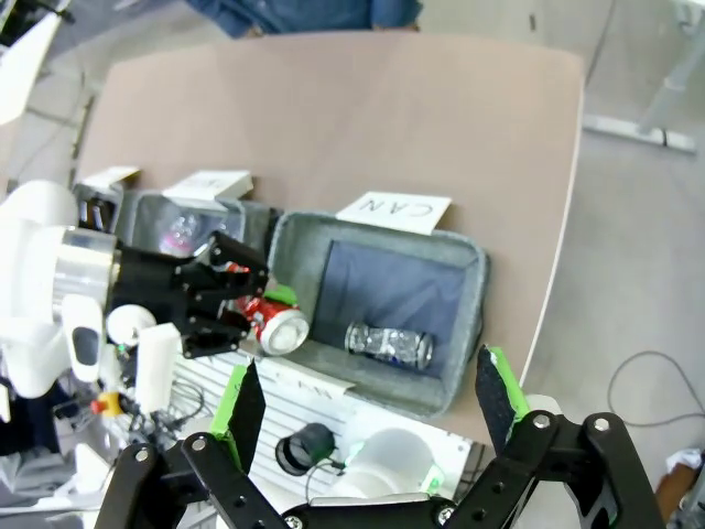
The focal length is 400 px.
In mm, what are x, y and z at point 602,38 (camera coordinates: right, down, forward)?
(989, -926, 1180)

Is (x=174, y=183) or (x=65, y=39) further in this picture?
(x=65, y=39)

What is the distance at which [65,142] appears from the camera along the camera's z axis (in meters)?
2.268

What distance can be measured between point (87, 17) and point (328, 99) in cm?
397.0

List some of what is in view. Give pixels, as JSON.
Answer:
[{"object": "basket", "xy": [463, 320]}]

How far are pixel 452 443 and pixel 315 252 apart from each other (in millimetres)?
413

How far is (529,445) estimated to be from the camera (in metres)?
0.086

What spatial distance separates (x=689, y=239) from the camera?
104.7cm

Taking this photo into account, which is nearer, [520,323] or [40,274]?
[40,274]

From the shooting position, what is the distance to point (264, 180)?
0.686 m

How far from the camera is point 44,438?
177.6 cm

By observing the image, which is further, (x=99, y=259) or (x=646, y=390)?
(x=646, y=390)

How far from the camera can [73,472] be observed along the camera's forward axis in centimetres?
180.2

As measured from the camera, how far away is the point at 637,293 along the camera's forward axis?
1.125m

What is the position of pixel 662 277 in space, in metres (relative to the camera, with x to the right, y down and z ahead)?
(1.061, 0.018, 1.087)

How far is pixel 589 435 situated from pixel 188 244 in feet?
2.369

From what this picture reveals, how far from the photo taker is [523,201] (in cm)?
51.9

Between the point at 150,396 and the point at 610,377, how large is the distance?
138.0 centimetres
